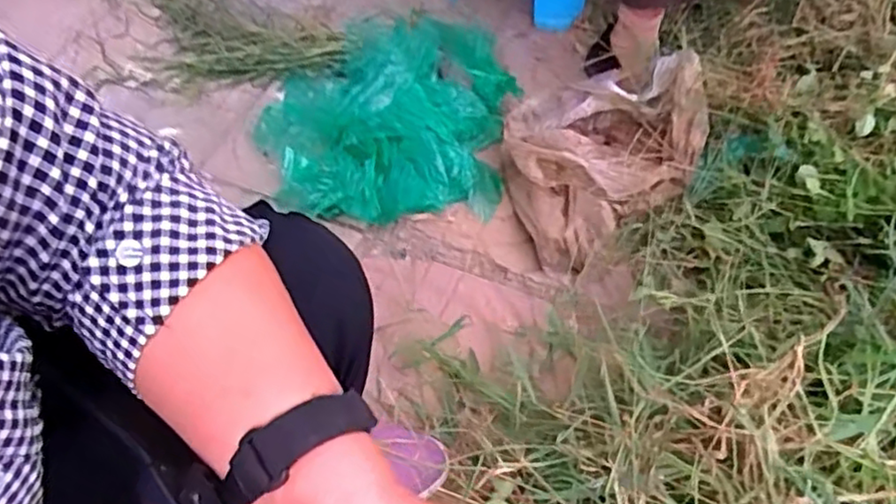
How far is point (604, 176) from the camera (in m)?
0.90
